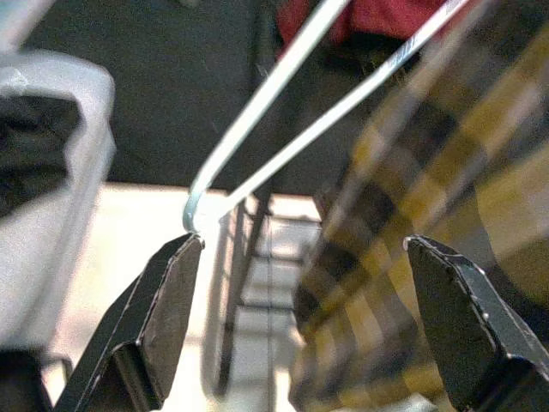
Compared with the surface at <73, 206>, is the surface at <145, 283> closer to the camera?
yes
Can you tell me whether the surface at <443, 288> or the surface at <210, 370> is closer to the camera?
the surface at <443, 288>
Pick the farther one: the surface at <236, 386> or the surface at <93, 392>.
the surface at <236, 386>
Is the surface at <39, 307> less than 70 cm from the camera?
yes
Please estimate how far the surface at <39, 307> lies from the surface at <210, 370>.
35.1 cm
